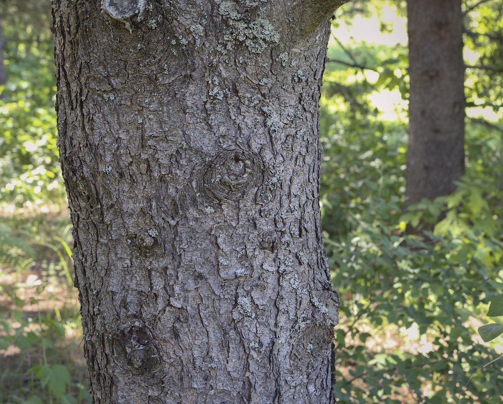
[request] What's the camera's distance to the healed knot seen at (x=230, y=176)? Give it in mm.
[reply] 849
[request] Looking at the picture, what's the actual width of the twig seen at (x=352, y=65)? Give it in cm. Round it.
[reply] 1
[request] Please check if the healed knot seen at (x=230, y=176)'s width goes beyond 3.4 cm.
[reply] Yes
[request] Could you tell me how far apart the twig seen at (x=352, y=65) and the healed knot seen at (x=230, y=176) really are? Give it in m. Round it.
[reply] 0.81
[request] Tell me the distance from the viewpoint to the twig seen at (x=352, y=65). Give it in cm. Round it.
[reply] 150
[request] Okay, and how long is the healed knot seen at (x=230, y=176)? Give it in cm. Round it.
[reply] 11
